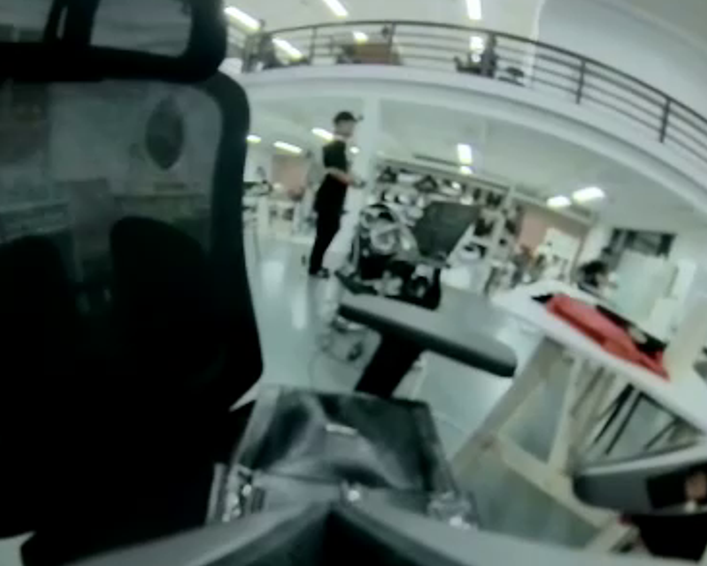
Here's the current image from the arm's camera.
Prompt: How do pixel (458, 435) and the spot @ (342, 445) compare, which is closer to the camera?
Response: spot @ (342, 445)

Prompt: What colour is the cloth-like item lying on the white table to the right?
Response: It is red.

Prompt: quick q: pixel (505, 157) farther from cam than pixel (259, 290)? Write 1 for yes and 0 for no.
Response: 1

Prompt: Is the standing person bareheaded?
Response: No, the standing person is wearing a cap.

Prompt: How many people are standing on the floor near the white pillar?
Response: Just one.

